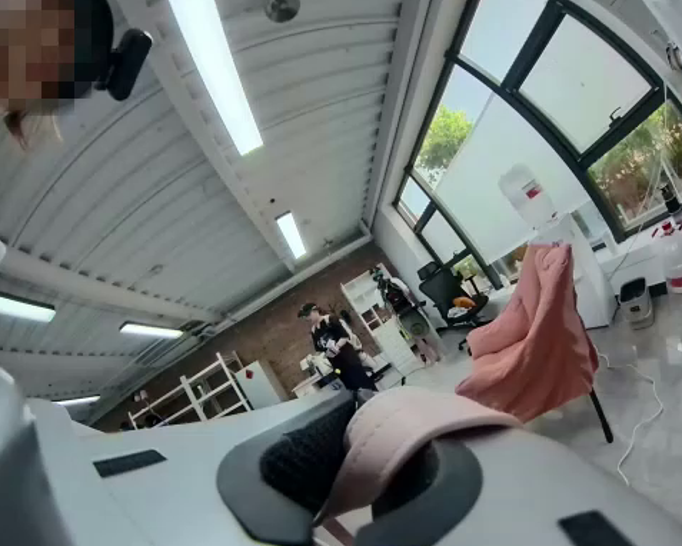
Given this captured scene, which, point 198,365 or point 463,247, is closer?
point 463,247

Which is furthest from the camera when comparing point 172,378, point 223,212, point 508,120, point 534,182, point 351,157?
point 172,378

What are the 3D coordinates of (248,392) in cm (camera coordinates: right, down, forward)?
(-178.3, 221.5, 361.8)

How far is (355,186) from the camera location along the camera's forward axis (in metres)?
3.499

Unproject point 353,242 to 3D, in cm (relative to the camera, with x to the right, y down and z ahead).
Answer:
(27.5, -66.6, 467.9)

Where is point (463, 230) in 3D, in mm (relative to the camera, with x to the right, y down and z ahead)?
(1731, -620, 2796)

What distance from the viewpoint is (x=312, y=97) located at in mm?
1781

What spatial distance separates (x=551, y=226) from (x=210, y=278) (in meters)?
4.245

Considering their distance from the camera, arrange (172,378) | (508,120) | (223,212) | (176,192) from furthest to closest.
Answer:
1. (172,378)
2. (223,212)
3. (176,192)
4. (508,120)

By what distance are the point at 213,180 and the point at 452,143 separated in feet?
8.722

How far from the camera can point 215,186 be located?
2.053 meters

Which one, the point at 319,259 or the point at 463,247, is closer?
the point at 463,247

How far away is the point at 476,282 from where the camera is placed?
3.020 meters

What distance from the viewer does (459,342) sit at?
273.0 cm

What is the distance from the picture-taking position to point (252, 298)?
4631 mm

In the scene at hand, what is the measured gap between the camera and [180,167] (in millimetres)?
1651

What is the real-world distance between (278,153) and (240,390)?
4.090 m

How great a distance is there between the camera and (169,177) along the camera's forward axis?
1.649m

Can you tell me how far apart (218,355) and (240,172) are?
131.28 inches

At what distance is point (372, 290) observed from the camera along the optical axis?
14.688 feet

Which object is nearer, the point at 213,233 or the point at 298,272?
the point at 213,233

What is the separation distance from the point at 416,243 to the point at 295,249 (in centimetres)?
214.2

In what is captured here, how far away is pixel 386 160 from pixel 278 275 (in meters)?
3.141
